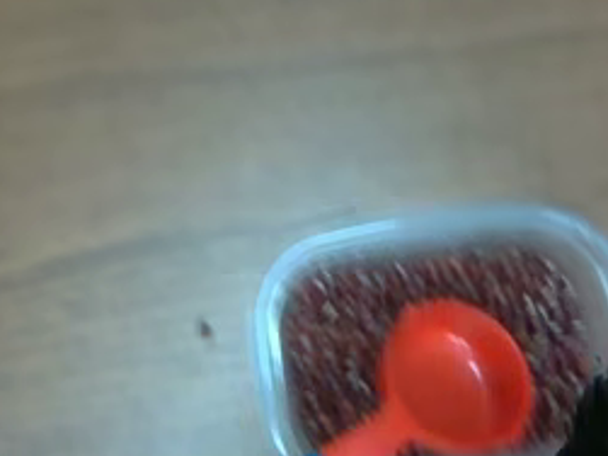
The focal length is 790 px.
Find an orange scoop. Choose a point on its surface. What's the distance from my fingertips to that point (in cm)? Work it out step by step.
Where the fingertips would meet: pixel (193, 413), depth: about 9.5 cm
Orange scoop: pixel (456, 386), depth: about 33.9 cm
Ahead = object depth - fingertip depth = 33.9 - 9.5 = 24.4 cm
Right of the fingertips: about 11.3 cm
Down from the fingertips: about 7.8 cm
Total distance = sqrt(ahead^2 + right^2 + down^2) = sqrt(24.4^2 + 11.3^2 + 7.8^2) = 28.0 cm
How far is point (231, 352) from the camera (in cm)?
40.8
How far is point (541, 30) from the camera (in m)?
0.435
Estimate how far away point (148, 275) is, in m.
0.428
